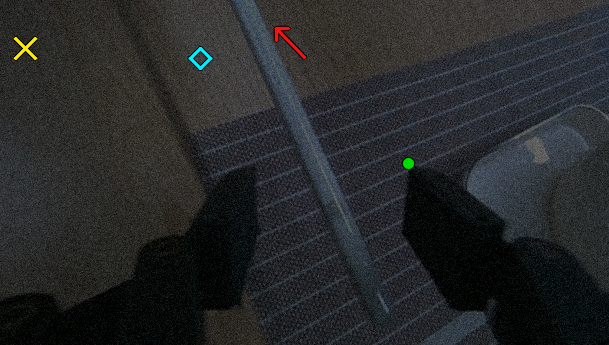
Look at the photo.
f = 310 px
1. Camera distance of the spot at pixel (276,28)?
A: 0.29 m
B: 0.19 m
B
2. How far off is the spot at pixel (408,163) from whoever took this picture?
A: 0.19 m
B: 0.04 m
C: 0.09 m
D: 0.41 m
A
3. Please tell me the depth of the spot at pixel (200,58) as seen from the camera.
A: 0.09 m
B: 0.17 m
B
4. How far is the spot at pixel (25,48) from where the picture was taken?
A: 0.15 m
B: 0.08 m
A
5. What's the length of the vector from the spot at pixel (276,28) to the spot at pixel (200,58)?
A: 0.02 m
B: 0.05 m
B
